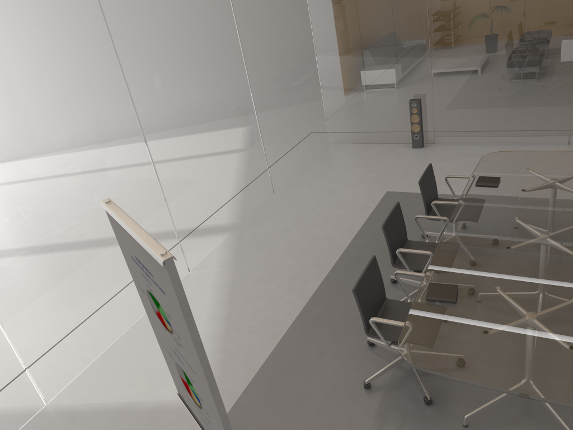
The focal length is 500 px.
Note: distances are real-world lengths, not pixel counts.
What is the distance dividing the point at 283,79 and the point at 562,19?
3.43m

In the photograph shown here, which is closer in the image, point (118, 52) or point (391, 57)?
point (118, 52)

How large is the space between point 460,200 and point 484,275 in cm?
109

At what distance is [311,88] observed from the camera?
7.49m

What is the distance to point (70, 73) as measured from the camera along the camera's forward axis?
156 inches

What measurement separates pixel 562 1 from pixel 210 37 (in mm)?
4057

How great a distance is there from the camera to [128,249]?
1.88 meters

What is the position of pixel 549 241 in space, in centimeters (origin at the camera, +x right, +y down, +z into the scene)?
(183, 18, 346)

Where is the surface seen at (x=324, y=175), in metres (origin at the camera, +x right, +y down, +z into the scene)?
(0.54, -0.56, 7.03)

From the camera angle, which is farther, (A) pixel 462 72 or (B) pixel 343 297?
(A) pixel 462 72

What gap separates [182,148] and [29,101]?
1678 mm

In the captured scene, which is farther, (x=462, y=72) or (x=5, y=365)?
(x=462, y=72)

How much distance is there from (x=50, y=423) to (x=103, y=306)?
39.6 inches

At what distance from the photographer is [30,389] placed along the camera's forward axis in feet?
12.7

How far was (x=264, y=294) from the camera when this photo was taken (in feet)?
15.7

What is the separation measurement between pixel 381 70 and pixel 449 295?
4.80 m

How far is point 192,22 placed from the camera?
16.9ft

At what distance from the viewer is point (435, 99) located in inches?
274

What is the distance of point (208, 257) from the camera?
220 inches

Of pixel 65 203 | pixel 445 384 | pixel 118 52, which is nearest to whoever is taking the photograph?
pixel 445 384

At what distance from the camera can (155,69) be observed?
475cm

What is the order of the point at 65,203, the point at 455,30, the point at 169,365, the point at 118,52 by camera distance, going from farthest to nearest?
the point at 455,30 → the point at 118,52 → the point at 65,203 → the point at 169,365

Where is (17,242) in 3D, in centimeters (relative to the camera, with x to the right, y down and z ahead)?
(-200, 21, 370)
